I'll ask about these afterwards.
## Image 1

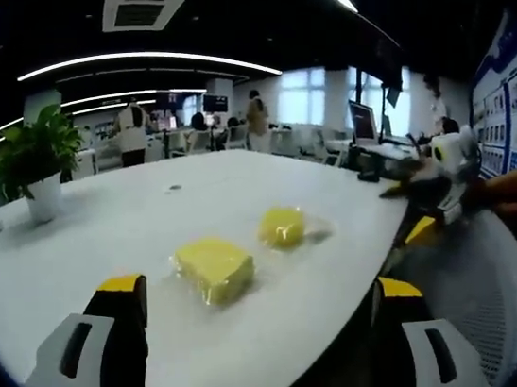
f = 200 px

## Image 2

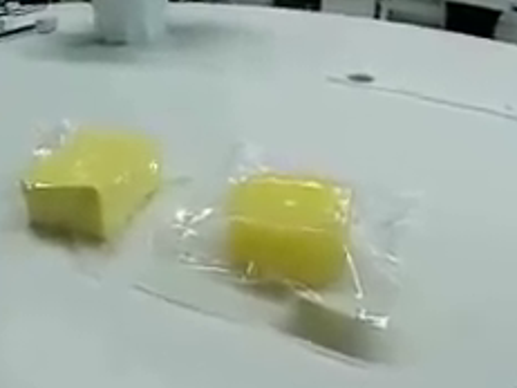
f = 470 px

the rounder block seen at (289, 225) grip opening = 0.07 meters
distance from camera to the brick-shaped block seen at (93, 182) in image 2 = 0.31 meters
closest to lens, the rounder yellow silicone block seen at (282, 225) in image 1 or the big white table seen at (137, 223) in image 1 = the rounder yellow silicone block
